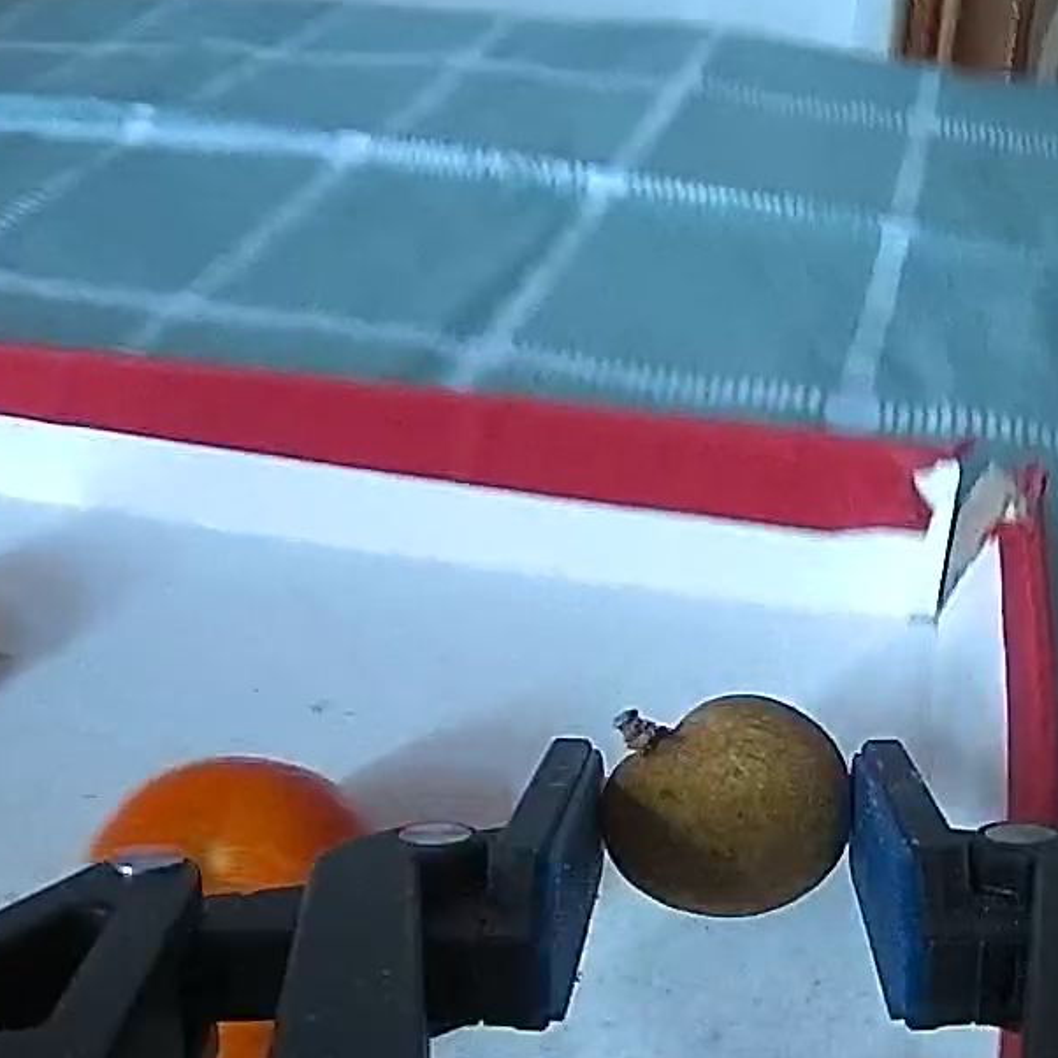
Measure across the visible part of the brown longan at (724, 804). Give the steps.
Physical size ≈ 2.3 cm
Edge pixels: (724, 696), (724, 918)
Apparent size = 918 - 696 = 222 px
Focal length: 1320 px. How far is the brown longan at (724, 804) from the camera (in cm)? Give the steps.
Depth = focal length × physical size / apparent size = 1320 × 2.3 / 222 = 13.7 cm
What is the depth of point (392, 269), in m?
0.355
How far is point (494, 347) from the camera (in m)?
0.323
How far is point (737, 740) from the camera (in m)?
0.129
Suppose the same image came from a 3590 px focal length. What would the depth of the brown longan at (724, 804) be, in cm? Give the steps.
Depth = focal length × physical size / apparent size = 3590 × 2.3 / 222 = 37.2 cm
